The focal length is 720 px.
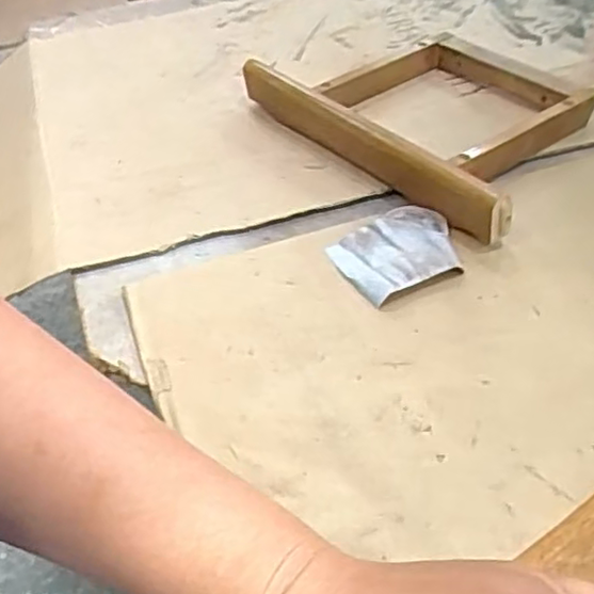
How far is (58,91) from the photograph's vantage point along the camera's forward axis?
1319 mm

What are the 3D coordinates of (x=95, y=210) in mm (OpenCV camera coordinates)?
(-279, -120, 983)

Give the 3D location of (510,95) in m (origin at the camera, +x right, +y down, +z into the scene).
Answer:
(0.289, -0.274, 0.996)

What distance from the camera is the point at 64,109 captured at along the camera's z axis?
48.88 inches

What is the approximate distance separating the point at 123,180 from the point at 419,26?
0.61m

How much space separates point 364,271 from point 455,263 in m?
0.10

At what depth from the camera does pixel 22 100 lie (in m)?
1.25

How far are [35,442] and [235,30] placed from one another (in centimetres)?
125.9

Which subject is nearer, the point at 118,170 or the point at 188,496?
the point at 188,496

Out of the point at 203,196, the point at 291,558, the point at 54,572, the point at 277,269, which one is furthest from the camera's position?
the point at 54,572

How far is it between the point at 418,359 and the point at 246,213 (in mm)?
311

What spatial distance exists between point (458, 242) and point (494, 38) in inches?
20.95

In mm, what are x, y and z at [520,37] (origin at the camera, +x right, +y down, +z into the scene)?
(364, -422, 1197)

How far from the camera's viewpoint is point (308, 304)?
2.563ft

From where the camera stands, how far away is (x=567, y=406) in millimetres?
662

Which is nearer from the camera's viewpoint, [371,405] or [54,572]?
[371,405]

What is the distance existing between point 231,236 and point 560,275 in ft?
1.24

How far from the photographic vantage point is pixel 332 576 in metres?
0.22

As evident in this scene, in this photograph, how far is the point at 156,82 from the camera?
4.015 ft

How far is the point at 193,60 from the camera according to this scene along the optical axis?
4.167 feet

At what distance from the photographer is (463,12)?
1.27 m

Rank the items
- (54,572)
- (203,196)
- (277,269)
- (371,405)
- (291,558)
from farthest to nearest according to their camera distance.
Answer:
(54,572)
(203,196)
(277,269)
(371,405)
(291,558)

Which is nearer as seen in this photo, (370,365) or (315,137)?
(370,365)
